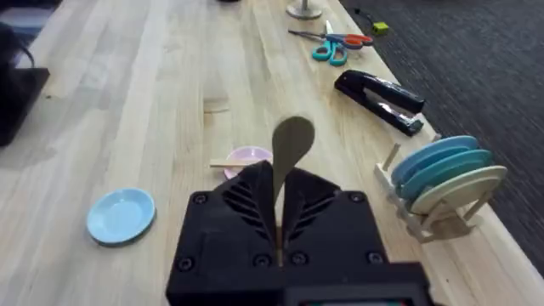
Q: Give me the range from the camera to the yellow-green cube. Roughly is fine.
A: approx. 104 inches
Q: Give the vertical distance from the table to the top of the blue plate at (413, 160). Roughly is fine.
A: approx. 5 inches
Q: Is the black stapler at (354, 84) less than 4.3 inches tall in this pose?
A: yes
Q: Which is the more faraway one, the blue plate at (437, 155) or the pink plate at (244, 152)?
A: the pink plate
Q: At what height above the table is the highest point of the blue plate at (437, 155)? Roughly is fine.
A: approx. 4 inches
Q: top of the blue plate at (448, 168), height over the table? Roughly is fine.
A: approx. 5 inches
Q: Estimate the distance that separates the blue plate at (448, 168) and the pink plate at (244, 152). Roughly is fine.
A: approx. 11 inches
